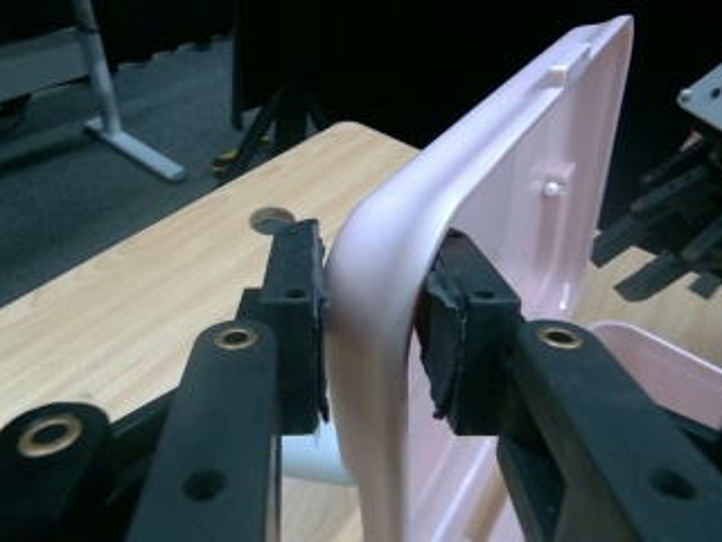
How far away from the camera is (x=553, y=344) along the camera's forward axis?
0.244ft

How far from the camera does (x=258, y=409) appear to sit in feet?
0.195

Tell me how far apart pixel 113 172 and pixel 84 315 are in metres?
1.398

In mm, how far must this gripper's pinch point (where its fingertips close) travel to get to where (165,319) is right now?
351

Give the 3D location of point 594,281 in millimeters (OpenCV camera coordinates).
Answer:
(236, 10, 511)

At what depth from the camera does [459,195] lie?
0.103 meters

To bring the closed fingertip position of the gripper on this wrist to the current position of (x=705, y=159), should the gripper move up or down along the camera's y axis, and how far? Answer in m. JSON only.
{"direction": "up", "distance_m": 0.069}

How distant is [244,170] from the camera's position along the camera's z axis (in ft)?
5.488

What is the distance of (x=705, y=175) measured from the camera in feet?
1.078

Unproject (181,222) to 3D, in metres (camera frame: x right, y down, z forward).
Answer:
(-0.189, -0.051, 0.505)

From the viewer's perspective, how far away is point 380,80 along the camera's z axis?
1310mm

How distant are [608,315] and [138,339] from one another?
1.405 feet

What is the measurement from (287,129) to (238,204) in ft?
3.798

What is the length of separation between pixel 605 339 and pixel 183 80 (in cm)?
224.3

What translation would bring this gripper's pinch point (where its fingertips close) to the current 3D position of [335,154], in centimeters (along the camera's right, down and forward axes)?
(-3.3, -14.5, 52.4)

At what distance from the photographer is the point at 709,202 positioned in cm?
33.6

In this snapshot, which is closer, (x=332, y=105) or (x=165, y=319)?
(x=165, y=319)

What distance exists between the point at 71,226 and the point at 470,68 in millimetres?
1195

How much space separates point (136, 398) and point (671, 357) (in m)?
0.356

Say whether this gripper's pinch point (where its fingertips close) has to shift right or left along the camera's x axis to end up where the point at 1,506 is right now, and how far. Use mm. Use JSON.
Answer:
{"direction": "left", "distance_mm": 34}

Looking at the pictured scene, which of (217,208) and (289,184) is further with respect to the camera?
(289,184)

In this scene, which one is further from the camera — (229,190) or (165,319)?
(229,190)

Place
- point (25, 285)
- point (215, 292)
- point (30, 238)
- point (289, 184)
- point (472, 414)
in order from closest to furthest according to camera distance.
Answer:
point (472, 414)
point (215, 292)
point (289, 184)
point (25, 285)
point (30, 238)

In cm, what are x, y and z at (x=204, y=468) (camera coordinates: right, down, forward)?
(-1.7, 2.1, 5.1)

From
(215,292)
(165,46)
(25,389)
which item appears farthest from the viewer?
(165,46)

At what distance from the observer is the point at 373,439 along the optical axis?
106 millimetres

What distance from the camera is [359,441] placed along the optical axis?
11.0cm
